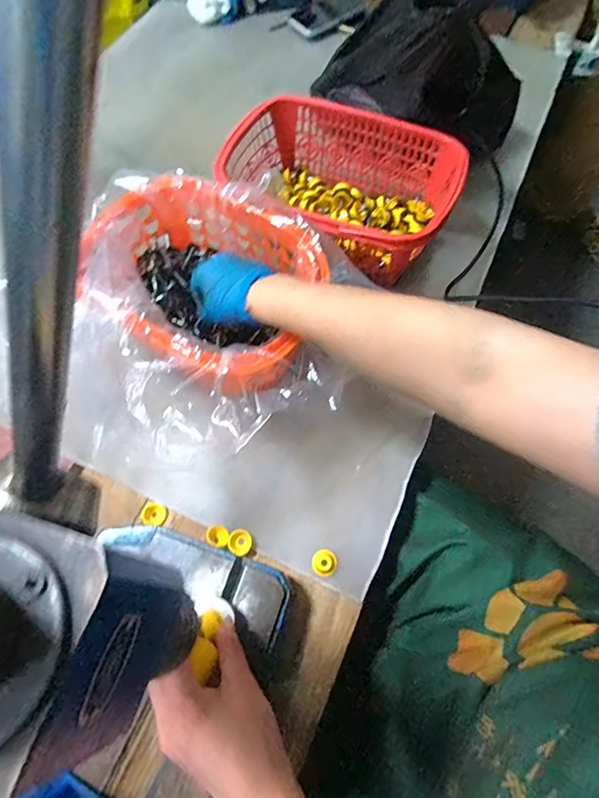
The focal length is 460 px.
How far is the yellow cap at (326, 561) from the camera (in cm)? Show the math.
Edge pixels: (324, 549), (324, 577)
Actual size: about 2.9 cm
Size in the image = 577 - 549 = 28 px
Distance from the camera = focal length * actual size / size in the image = 460 * 2.9 / 28 = 47.6 cm
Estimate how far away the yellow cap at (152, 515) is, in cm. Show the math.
Edge pixels: (140, 514), (168, 514)
Actual size: about 3.2 cm
Size in the image = 168 - 140 = 28 px
Distance from the camera = focal length * actual size / size in the image = 460 * 3.2 / 28 = 52.6 cm
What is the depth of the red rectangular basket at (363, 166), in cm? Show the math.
Edge pixels: (252, 109), (439, 230)
Actual size: about 28.4 cm
Size in the image = sqrt((439 - 252)^2 + (230 - 109)^2) = 223 px
Distance from the camera = focal length * actual size / size in the image = 460 * 28.4 / 223 = 58.6 cm
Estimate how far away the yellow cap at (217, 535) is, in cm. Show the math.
Edge pixels: (205, 537), (229, 537)
Actual size: about 2.6 cm
Size in the image = 229 - 205 = 24 px
Distance from the camera = focal length * actual size / size in the image = 460 * 2.6 / 24 = 49.8 cm
